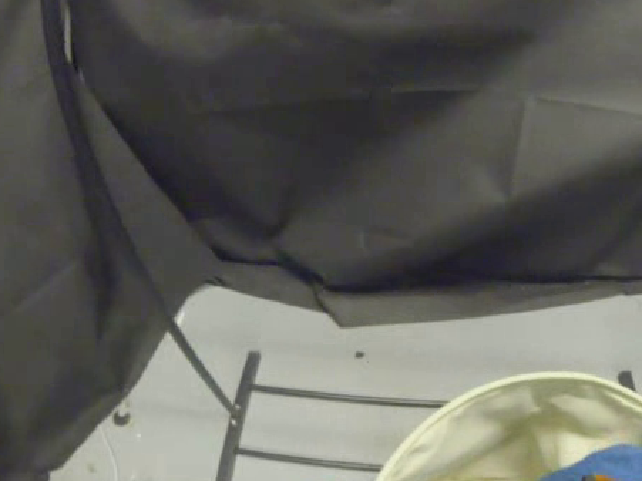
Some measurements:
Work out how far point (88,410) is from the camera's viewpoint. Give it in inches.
33.5 in

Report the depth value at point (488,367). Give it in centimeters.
93.6 cm

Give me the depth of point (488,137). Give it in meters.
0.897 m

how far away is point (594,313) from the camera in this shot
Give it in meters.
1.026 m

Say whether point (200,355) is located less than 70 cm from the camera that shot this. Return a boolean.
False

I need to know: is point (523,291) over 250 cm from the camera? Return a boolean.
False

